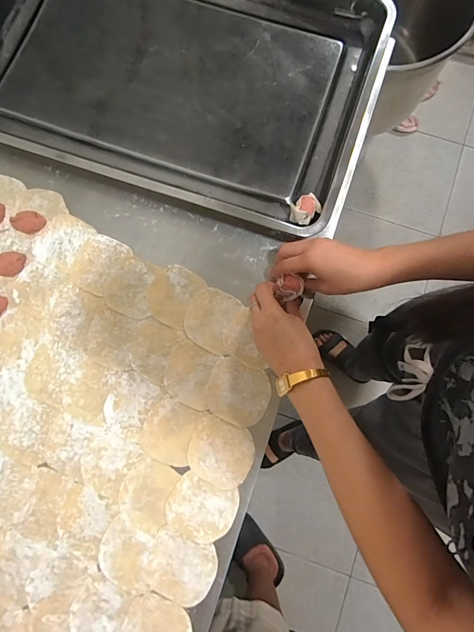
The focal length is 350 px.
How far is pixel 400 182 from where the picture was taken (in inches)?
49.32

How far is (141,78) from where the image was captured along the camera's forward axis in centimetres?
52.5

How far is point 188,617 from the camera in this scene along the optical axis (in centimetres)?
44.4

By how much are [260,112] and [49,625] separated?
703 millimetres

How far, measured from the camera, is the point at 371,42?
1.648 ft

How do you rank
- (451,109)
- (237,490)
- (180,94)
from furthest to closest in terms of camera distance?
1. (451,109)
2. (180,94)
3. (237,490)

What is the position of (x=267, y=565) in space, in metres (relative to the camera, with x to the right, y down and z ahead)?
(0.099, 0.724, 1.103)

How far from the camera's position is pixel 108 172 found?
0.461m

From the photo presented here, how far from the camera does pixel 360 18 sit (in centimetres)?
48.7

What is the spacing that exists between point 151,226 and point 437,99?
1.392 m

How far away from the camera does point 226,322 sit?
18.73 inches

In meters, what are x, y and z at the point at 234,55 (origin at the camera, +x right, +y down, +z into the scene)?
(-0.001, -0.404, 0.514)

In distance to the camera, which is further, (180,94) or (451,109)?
(451,109)

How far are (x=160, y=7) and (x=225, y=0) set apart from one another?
103 millimetres

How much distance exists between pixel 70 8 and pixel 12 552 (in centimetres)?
76.3

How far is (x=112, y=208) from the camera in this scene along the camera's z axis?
19.86 inches

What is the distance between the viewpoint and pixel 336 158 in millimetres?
480

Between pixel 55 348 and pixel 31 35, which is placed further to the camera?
pixel 31 35

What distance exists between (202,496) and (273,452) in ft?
2.444

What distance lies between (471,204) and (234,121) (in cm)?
114.4

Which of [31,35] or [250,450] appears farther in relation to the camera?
[31,35]

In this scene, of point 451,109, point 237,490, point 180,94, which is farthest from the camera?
point 451,109

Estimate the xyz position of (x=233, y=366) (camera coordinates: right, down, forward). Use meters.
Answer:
(-0.001, 0.061, 0.468)
